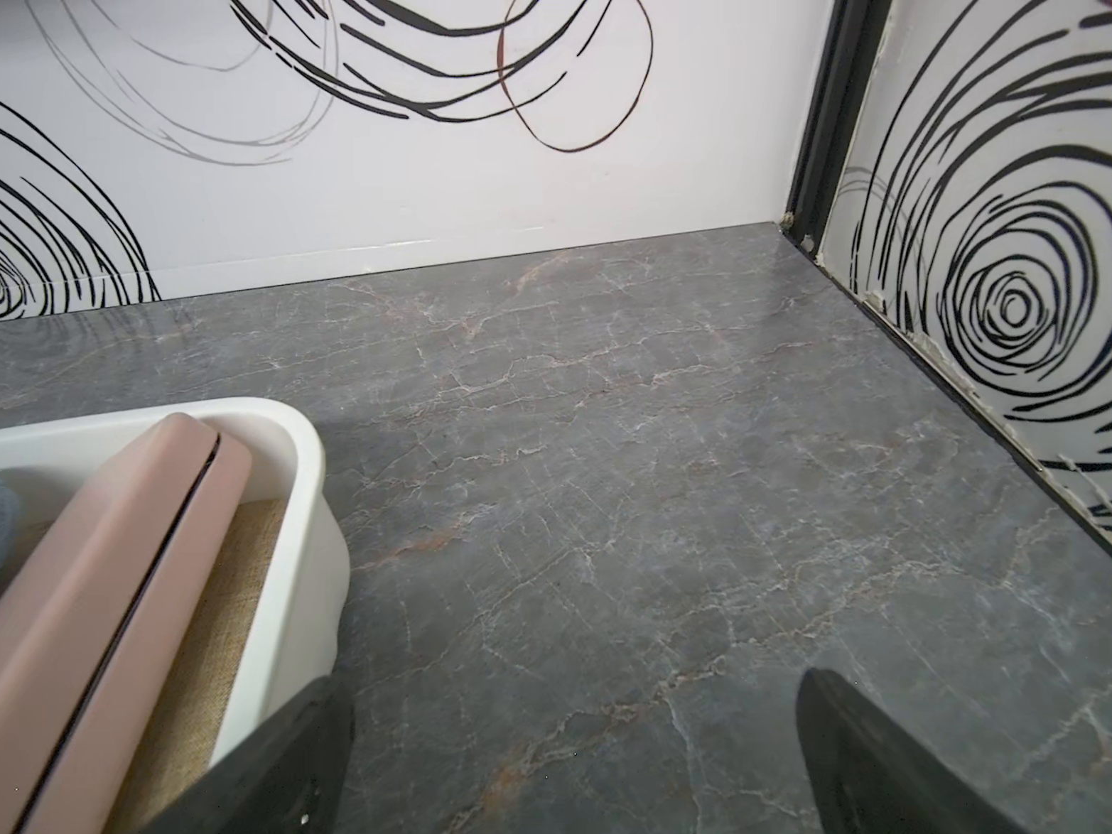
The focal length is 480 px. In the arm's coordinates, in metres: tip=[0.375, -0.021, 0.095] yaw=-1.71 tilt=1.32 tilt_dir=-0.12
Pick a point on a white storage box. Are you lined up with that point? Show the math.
White storage box: at (45, 457)
Spot straight below the gripper: (595, 812)
Error right in the picture ≈ -0.208 m
Error up in the picture ≈ 0.091 m
Picture right, in the arm's axes = (cos(yaw), sin(yaw)) = (cos(-1.71), sin(-1.71)) = (-0.139, -0.990)
Picture up, in the arm's axes = (-sin(yaw), cos(yaw)) = (0.990, -0.139)
Move = error right × picture right + error up × picture up = -0.208 × (-0.139, -0.990) + 0.091 × (0.990, -0.139) = (0.119, 0.193) m
Goal = tip + move = (0.375, -0.021) + (0.119, 0.193) = (0.494, 0.172) m
Length of the move = √(0.119² + 0.193²) = 0.227 m
Lined up (within 0.02 m)? 0.227 ≥ 0.02, so no
